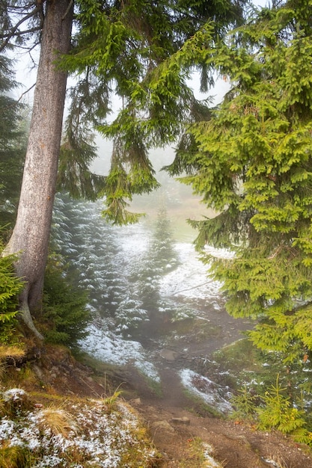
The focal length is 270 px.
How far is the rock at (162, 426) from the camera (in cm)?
385.5
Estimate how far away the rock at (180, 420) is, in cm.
463.3
